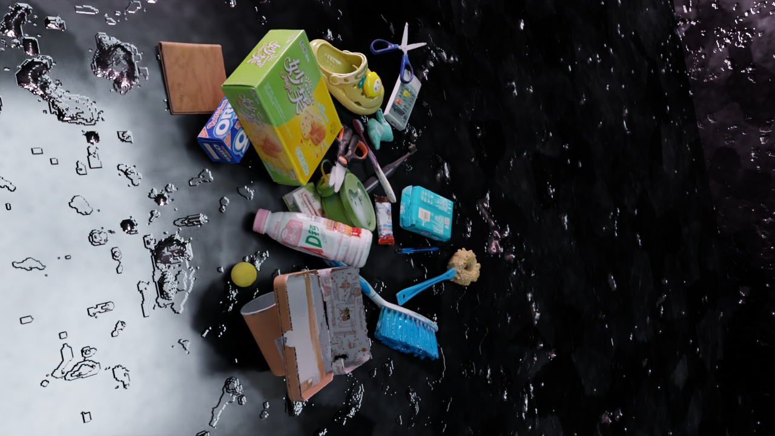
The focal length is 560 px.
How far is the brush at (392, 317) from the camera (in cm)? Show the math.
Edges: (361, 276), (437, 358)
Actual size across the view ≈ 21.7 cm
Size in the image = sqrt((437 - 361)^2 + (358 - 276)^2) = 112 px
Depth = focal length * actual size / size in the image = 560 * 21.7 / 112 = 108.5 cm
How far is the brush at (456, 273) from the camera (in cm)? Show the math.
Edges: (399, 305), (473, 252)
Actual size across the view ≈ 19.8 cm
Size in the image = sqrt((473 - 399)^2 + (305 - 252)^2) = 91 px
Depth = focal length * actual size / size in the image = 560 * 19.8 / 91 = 121.8 cm
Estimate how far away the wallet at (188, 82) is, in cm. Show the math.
Edges: (191, 43), (191, 114)
Actual size across the view ≈ 11.5 cm
Size in the image = 114 - 43 = 71 px
Depth = focal length * actual size / size in the image = 560 * 11.5 / 71 = 90.7 cm
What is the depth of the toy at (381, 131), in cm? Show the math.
Edges: (375, 112), (392, 141)
Actual size across the view ≈ 6.8 cm
Size in the image = sqrt((392 - 375)^2 + (141 - 112)^2) = 34 px
Depth = focal length * actual size / size in the image = 560 * 6.8 / 34 = 112.0 cm
